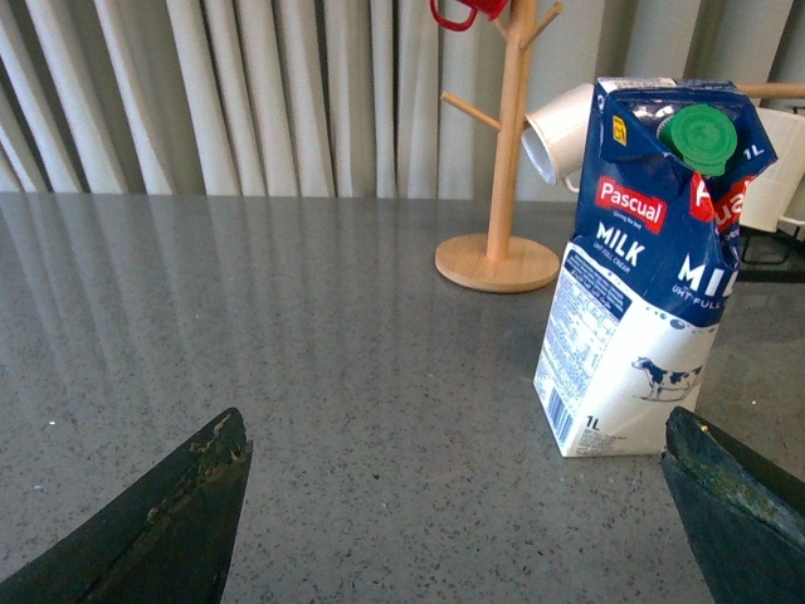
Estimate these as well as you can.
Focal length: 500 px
[request] Going 20 centimeters along the direction the fingers point: short of the wooden mug tree still? Answer yes or no.
[reply] yes
[request] side-to-side offset of the wooden mug tree from fingertips
Report lengths in centimeters. Just the number. Use signs: + is left.
[reply] -9.2
